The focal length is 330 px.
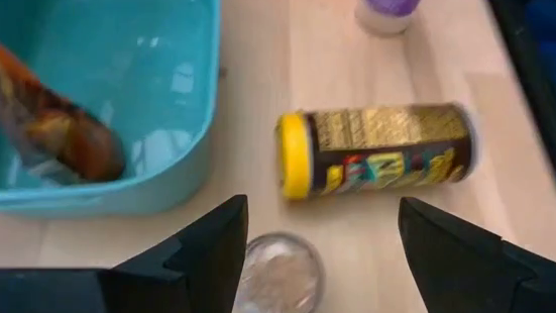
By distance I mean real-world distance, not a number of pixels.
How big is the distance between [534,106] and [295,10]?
0.210 metres

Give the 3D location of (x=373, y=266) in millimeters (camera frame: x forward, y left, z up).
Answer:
(193, -57, -65)

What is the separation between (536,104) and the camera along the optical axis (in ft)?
0.832

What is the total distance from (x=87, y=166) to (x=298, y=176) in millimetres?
104

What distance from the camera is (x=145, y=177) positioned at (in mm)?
120

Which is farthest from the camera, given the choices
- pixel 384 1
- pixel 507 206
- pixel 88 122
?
pixel 384 1

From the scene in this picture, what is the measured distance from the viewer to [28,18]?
0.748 ft

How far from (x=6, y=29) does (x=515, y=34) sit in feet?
1.279

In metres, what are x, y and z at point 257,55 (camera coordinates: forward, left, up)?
(0.255, 0.016, 0.079)

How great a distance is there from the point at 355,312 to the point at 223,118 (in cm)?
14.7

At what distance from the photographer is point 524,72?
0.876 feet

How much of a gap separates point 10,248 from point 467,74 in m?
0.337

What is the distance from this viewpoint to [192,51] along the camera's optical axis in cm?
24.5

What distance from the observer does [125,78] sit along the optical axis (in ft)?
0.755

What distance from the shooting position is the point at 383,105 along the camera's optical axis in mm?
245

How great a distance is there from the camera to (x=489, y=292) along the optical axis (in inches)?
2.47

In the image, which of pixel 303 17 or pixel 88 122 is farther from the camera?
pixel 303 17

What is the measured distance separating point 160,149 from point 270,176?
0.234ft

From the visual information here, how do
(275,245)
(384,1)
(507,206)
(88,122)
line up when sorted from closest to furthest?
(275,245), (88,122), (507,206), (384,1)

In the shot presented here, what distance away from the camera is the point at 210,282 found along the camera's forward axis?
0.233 feet

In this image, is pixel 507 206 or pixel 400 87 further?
pixel 400 87

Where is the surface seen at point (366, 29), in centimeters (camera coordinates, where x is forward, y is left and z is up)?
(27.5, -7.6, 10.8)
